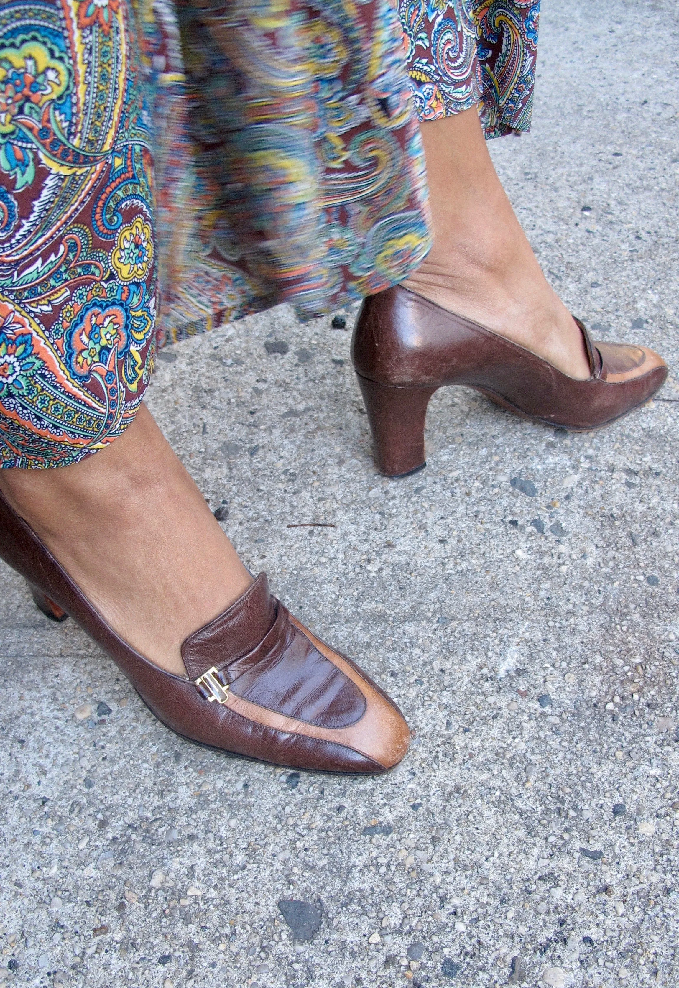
Prompt: how far is the spot at pixel (192, 173) from the wooden heel at (396, 425) in real life
Report lengths in cm. Number only.
Response: 29.0

Prompt: What's the distance to the brown leather upper at (497, 363) from the camera position? Report lengths in cm. Number only.
Response: 82.4

Prompt: Which sits further from the lens, the wooden heel at (396, 425) or the spot at pixel (192, 173)?
Response: wooden heel at (396, 425)

Prompt: Camera-wise, the spot at pixel (650, 543) or the spot at pixel (172, 156), which is closer?
Response: spot at pixel (172, 156)

Prompt: From the camera, how far is the spot at pixel (561, 238)? Report lengths in cm. Number only.
Response: 109.1

